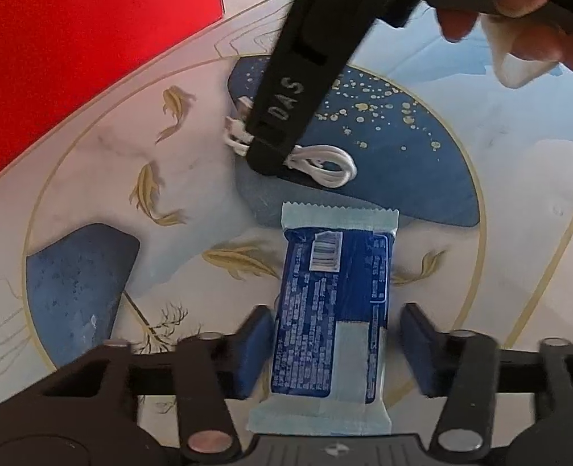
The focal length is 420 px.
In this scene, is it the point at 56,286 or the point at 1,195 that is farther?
the point at 1,195

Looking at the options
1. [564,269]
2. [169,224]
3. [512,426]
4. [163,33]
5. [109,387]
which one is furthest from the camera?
[163,33]

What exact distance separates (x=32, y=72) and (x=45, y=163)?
5.8cm

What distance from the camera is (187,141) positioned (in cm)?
22.5

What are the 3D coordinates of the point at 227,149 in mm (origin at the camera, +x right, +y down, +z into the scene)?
(-31, -43, 218)

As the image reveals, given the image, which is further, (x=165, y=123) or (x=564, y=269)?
(x=165, y=123)

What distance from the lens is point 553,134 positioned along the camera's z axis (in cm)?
19.8

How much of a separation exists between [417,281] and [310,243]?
0.049m

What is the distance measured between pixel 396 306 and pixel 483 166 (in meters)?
0.091

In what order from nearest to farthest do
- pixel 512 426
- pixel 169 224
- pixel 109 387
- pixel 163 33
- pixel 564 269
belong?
pixel 109 387, pixel 512 426, pixel 564 269, pixel 169 224, pixel 163 33

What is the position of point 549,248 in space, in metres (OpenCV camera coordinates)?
(0.116, 0.009, 0.161)

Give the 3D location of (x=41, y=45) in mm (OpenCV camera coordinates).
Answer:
(-145, -102, 193)

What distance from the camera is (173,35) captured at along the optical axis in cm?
26.6

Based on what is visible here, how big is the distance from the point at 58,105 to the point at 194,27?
0.115 metres

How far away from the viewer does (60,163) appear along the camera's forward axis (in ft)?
0.754

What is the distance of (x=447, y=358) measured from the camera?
0.092 meters

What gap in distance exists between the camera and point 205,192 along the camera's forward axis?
0.666 ft

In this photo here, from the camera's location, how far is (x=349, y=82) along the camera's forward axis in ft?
0.776

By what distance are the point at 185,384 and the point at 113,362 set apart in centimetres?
2.0

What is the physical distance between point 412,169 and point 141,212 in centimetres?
13.5

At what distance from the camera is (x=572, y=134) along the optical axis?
0.644 ft

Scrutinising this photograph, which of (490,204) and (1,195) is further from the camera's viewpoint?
(1,195)

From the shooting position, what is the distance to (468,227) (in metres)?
0.173
